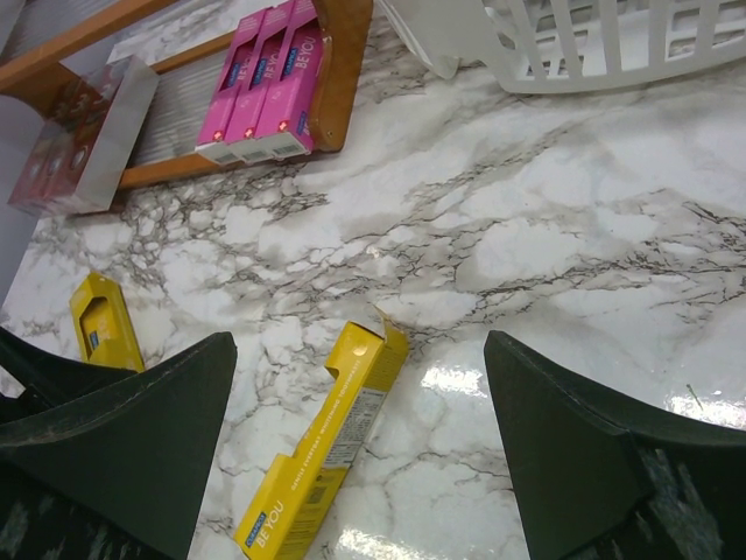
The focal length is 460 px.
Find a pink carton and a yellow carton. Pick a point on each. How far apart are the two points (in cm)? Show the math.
Pink carton: at (241, 58), depth ≈ 44.0 cm
Yellow carton: at (105, 331), depth ≈ 45.2 cm
Gap across the image ≈ 30.0 cm
Depth gap = 45.2 - 44.0 = 1.2 cm
Total distance = sqrt(gap across the image^2 + depth gap^2) = sqrt(30.0^2 + 1.2^2) = 30.0 cm
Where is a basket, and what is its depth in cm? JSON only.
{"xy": [498, 37], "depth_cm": 26.8}
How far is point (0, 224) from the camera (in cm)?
66.2
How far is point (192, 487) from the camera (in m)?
0.115
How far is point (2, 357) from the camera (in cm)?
32.7
